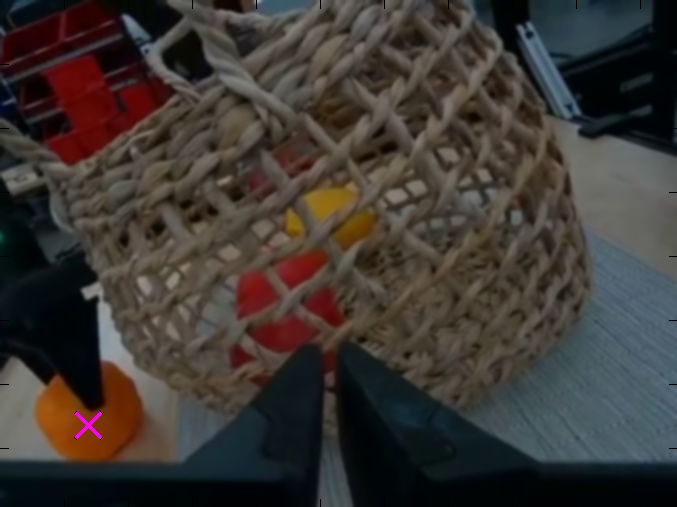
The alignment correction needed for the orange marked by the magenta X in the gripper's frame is 15.5 cm to the left and 16.3 cm down.
